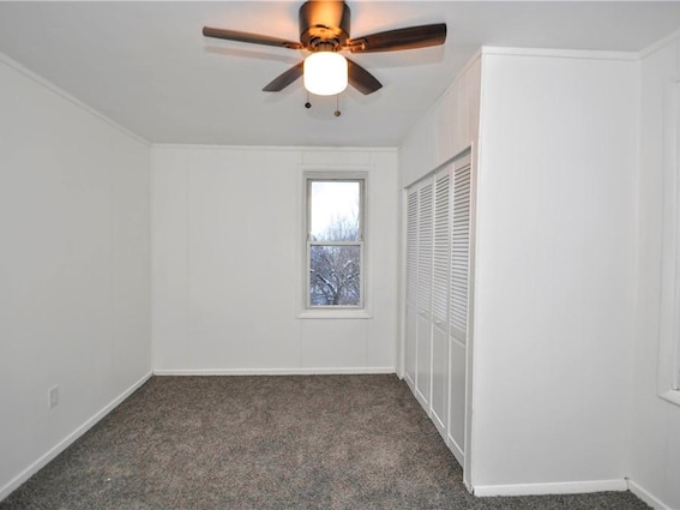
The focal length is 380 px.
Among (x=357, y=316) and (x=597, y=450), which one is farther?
(x=357, y=316)

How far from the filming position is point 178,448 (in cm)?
253

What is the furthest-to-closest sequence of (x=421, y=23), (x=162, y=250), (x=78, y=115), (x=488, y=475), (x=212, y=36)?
(x=162, y=250) > (x=78, y=115) > (x=488, y=475) > (x=421, y=23) > (x=212, y=36)

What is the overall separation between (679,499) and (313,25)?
272 centimetres

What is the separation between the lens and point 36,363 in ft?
7.39

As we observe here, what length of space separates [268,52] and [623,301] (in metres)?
2.37

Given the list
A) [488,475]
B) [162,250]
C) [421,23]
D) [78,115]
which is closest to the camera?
[421,23]

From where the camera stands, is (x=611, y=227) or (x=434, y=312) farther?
(x=434, y=312)

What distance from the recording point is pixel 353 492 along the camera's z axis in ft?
6.98

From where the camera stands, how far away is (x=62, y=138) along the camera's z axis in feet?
8.20

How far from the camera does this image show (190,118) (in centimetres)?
309

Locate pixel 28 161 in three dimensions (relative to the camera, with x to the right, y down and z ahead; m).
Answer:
(-1.84, -0.55, 2.19)

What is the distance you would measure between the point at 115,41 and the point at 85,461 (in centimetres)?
249

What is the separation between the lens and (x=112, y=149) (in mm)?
3132

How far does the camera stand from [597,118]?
210 cm

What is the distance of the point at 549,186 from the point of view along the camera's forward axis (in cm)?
209

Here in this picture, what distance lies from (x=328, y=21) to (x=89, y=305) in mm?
2603

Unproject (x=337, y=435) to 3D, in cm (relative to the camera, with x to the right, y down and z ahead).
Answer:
(-2, 130, 275)

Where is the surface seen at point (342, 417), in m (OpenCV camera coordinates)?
(0.02, 1.29, 3.02)

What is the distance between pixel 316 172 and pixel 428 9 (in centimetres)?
248

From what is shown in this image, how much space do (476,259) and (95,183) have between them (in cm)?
281

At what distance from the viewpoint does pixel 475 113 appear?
2106mm

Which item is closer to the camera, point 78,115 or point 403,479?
point 403,479
